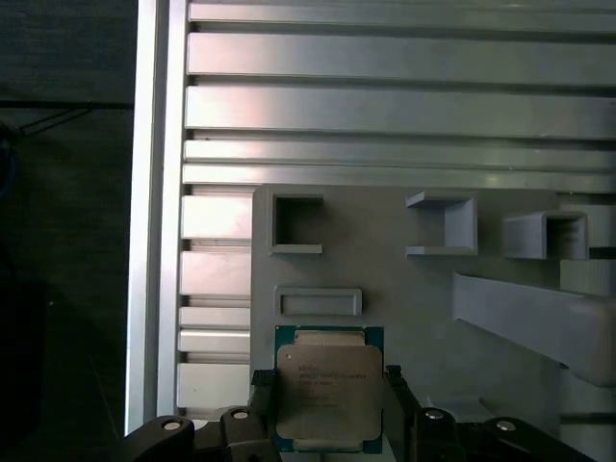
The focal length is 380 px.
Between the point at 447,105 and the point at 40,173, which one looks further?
the point at 40,173

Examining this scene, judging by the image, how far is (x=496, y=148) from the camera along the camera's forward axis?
0.911 feet

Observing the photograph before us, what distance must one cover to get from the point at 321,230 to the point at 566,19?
240mm

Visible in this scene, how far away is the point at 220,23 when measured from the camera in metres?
0.280

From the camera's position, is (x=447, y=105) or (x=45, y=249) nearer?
(x=447, y=105)

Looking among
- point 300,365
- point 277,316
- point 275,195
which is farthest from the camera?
point 277,316

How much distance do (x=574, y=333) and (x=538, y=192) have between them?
16.2 centimetres

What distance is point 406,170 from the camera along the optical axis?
27.7cm

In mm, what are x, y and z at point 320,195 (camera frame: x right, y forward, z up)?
(8, 232, 24)

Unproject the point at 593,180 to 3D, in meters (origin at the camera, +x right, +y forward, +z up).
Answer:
(0.210, 0.277, 0.040)

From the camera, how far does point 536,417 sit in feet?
0.872

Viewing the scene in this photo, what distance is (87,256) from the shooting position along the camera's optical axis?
3.715ft

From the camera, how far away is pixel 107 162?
114.6 cm

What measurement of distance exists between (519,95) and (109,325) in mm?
1181

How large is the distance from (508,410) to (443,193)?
163mm

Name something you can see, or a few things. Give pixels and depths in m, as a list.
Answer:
- cpu (327,382): 0.152 m

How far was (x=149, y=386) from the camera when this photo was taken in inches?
10.68

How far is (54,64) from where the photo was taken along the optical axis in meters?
1.151
